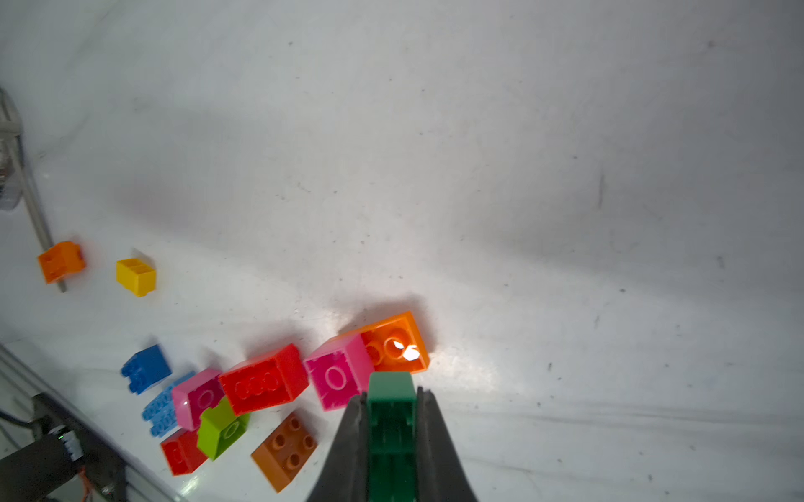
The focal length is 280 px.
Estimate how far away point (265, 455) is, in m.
0.195
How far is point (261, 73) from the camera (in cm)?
18.7
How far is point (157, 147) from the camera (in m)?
0.234
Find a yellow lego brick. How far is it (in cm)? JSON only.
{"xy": [135, 274], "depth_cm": 24.6}
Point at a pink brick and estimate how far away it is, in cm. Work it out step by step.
Pixel: (339, 364)
Edges: (313, 383), (369, 358)
Size in pixels = sqrt((369 - 313)^2 + (383 - 358)^2) = 61 px
Actual size: about 3.6 cm
Depth = focal length * actual size / size in pixels = 280 * 3.6 / 61 = 16.5 cm
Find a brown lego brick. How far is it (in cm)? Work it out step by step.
Pixel: (280, 457)
Edges: (268, 436), (301, 467)
Size in pixels = sqrt((301 - 268)^2 + (467 - 436)^2) = 45 px
Actual size: about 3.1 cm
Depth = focal length * actual size / size in pixels = 280 * 3.1 / 45 = 19.3 cm
